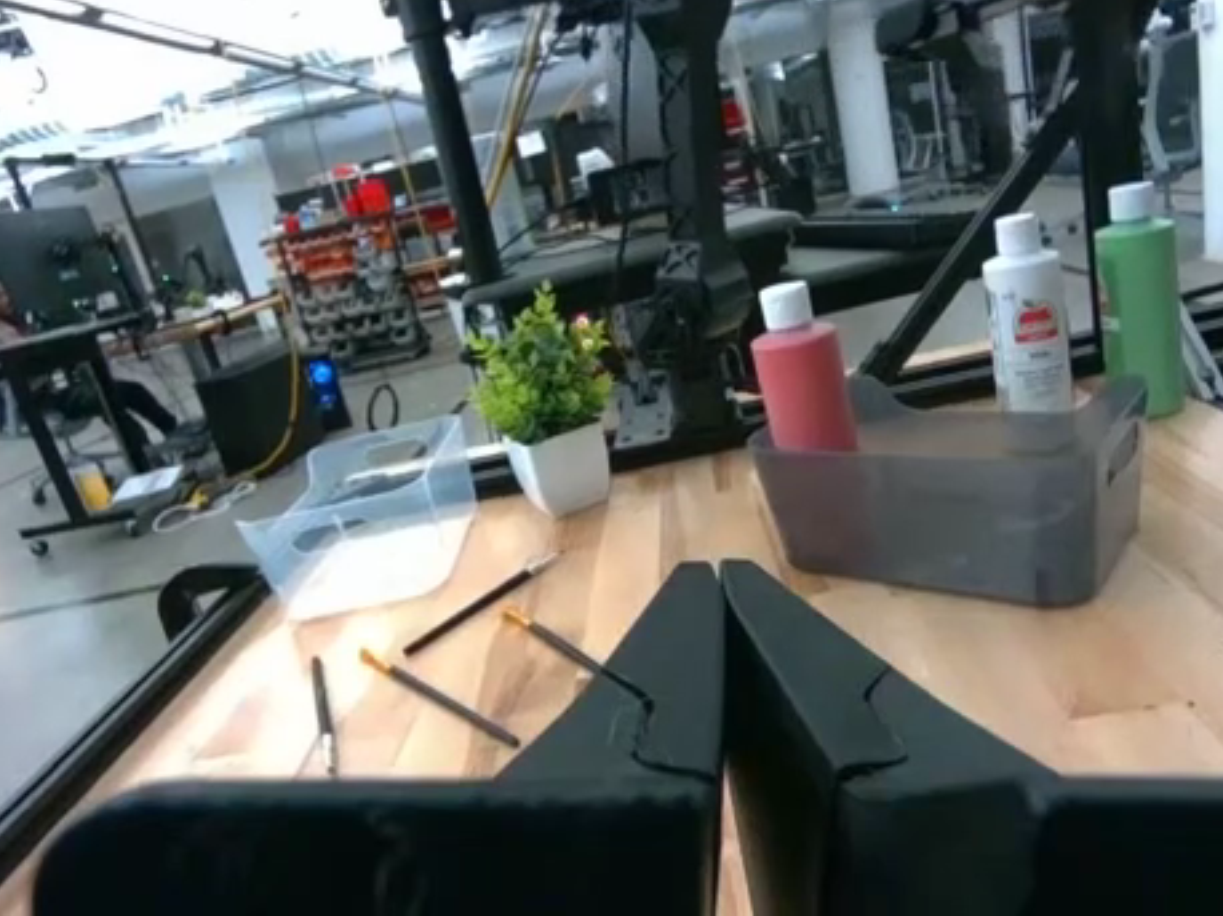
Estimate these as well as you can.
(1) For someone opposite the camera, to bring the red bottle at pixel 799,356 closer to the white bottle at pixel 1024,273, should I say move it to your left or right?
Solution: Left
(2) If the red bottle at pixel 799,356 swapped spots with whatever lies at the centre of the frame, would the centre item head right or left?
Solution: Right
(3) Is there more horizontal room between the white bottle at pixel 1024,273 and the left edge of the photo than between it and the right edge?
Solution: Yes
